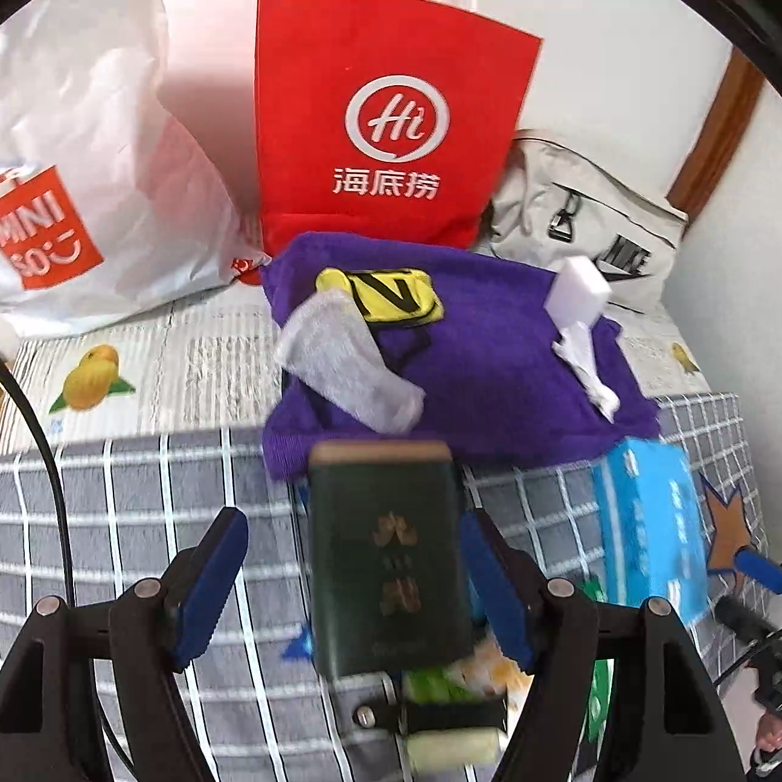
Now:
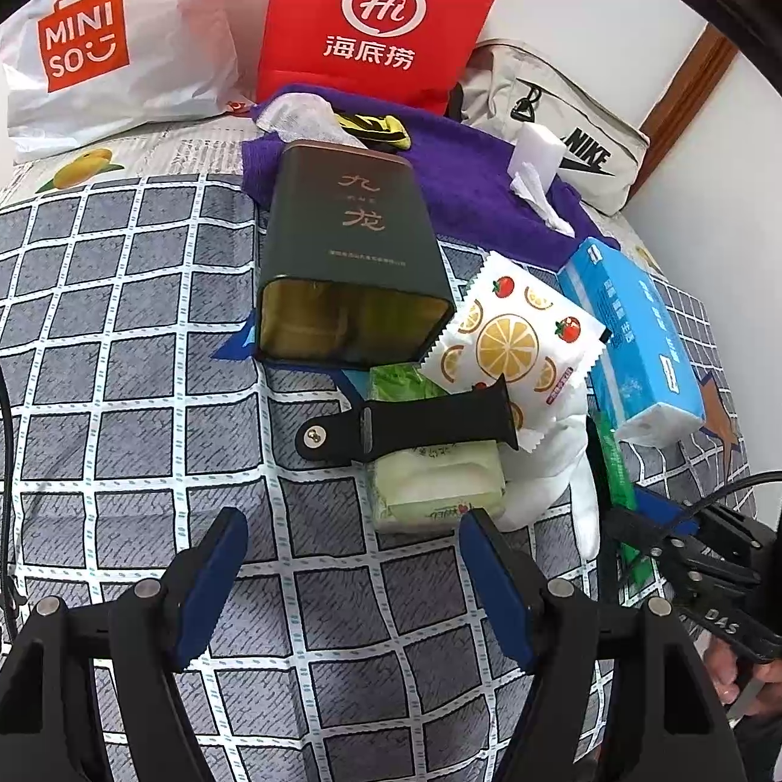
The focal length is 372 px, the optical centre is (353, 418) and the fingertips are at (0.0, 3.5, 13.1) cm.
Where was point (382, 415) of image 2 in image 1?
[414, 713]
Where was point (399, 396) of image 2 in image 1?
[428, 693]
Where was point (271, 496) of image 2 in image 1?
[338, 758]
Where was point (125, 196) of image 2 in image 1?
[150, 471]
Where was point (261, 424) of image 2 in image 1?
[327, 715]
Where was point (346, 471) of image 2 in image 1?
[389, 732]
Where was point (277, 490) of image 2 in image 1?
[342, 753]
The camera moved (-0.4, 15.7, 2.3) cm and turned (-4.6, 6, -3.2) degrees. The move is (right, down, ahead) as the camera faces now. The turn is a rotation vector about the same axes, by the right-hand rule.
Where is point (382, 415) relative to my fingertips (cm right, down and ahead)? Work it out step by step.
Same point in image 1: (414, 713)
Lens distortion: too large to triangulate
Depth by eye ≈ 15.4 cm
Right of the camera = (x - centre x) × depth / focal length = (382 - 353) × 15.4 / 372 = 1.2 cm
Down from the camera = (y - centre y) × depth / focal length = (415 - 418) × 15.4 / 372 = -0.1 cm
From the fingertips = (right, down, depth) - fingertips = (1.2, -0.1, 15.4) - (0.0, 3.5, 13.1) = (1.2, -3.6, 2.3) cm
Between the fingers? no
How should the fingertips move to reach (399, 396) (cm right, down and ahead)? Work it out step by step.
Same point in image 1: (428, 693)
Lens distortion: too large to triangulate
Depth by eye ≈ 16.3 cm
Right of the camera = (x - centre x) × depth / focal length = (399 - 353) × 16.3 / 372 = 2.0 cm
Down from the camera = (y - centre y) × depth / focal length = (396 - 418) × 16.3 / 372 = -1.0 cm
From the fingertips = (right, down, depth) - fingertips = (2.0, -1.0, 16.3) - (0.0, 3.5, 13.1) = (2.0, -4.5, 3.2) cm
Between the fingers? no
